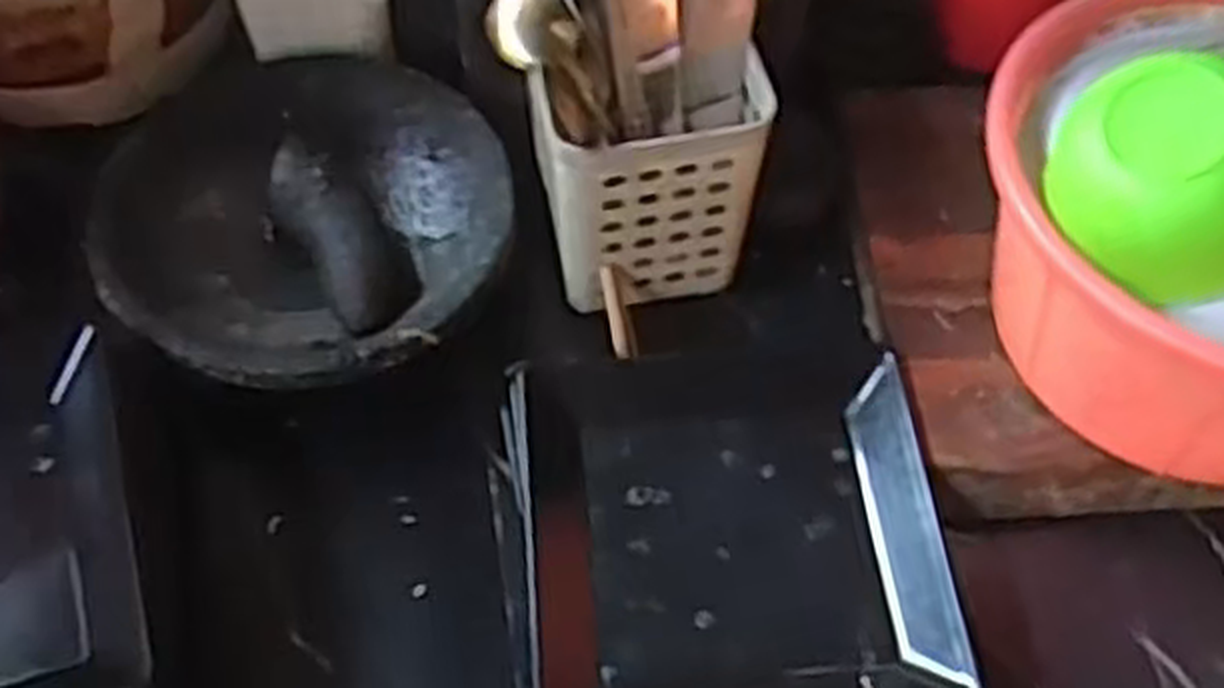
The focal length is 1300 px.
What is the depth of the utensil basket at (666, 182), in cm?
69.8
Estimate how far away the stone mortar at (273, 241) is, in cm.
72.6
